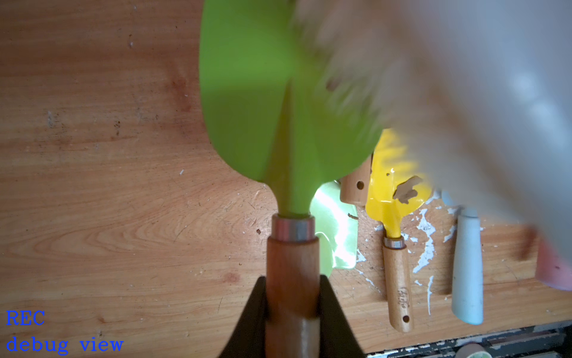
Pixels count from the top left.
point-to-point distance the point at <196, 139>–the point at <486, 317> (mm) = 389
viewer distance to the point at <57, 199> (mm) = 171
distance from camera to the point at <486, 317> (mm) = 250
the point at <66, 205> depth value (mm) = 173
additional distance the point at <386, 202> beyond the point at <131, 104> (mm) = 38
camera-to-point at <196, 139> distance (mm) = 174
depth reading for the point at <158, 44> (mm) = 158
